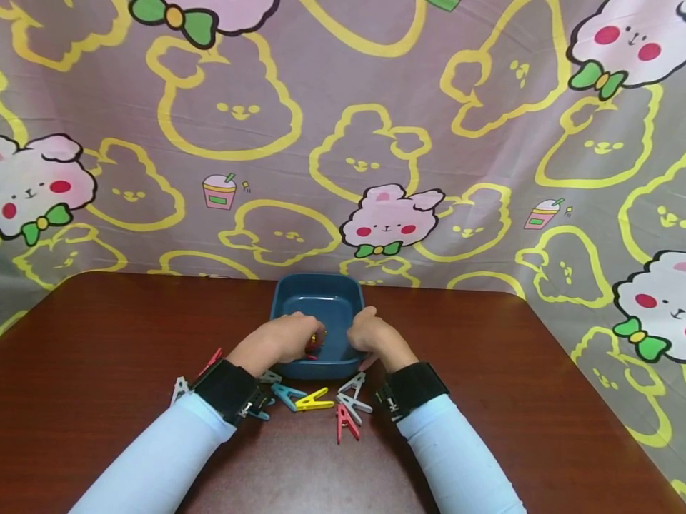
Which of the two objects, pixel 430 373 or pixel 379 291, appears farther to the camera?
pixel 379 291

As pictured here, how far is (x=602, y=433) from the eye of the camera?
50.1 centimetres

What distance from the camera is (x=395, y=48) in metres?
0.457

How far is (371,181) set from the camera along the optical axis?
59.1 cm

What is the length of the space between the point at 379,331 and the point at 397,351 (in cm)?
4.3

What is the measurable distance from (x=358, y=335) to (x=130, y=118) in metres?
0.493

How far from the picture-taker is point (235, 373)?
392mm

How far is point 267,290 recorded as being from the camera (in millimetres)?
741

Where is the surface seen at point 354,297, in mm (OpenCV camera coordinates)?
(24, 92, 689)

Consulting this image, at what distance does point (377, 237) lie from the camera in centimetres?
67.9

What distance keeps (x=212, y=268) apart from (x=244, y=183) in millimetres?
255

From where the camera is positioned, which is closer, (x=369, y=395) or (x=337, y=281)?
(x=369, y=395)

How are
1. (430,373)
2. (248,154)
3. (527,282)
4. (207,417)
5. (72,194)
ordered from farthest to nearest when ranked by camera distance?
(527,282), (72,194), (248,154), (430,373), (207,417)

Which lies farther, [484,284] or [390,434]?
[484,284]

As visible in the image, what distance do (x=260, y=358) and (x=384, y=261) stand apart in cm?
39.3

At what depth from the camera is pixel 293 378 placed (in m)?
0.531

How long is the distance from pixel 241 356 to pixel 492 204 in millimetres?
521

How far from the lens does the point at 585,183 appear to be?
59.9cm

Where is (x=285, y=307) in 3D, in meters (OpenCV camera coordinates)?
(-0.116, 0.114, 0.682)

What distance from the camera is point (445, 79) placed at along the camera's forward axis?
1.596 ft

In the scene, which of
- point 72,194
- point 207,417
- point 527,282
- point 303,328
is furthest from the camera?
point 527,282

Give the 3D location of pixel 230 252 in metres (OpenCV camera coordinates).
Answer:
(-0.231, -0.010, 0.694)

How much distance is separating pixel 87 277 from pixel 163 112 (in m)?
0.454
